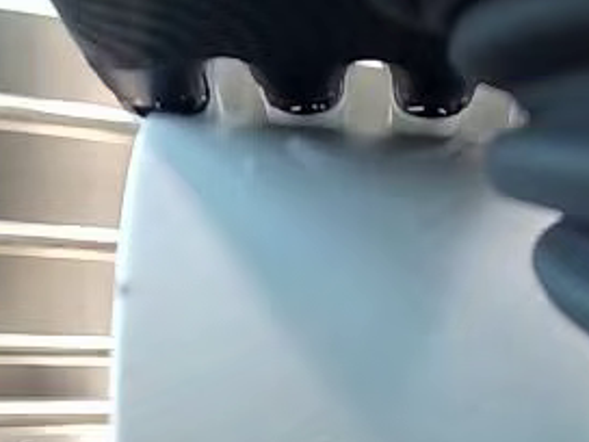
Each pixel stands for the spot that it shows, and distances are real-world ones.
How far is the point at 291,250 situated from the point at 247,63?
0.023 m

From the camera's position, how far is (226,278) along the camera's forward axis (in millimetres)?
82

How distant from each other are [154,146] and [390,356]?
0.137 ft

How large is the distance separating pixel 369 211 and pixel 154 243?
27 millimetres

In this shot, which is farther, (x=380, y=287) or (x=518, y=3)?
(x=380, y=287)

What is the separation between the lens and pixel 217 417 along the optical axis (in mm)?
79

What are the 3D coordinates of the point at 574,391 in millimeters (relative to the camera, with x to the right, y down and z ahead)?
(33, 20, 72)

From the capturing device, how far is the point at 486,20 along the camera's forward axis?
0.056 meters

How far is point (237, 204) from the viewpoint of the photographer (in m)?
0.086

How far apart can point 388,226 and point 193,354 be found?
2.8cm

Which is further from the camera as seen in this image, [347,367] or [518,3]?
[347,367]

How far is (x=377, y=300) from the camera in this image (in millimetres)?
78

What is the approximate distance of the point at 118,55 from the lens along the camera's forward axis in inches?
3.59

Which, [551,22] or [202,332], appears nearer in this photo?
[551,22]

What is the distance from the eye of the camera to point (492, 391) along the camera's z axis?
73 mm

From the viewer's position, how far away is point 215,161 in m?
0.089

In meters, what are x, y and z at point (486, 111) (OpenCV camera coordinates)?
(0.024, -0.014, 0.083)

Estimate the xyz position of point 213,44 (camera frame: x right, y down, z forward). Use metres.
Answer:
(-0.009, -0.020, 0.084)

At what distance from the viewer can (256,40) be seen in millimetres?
81
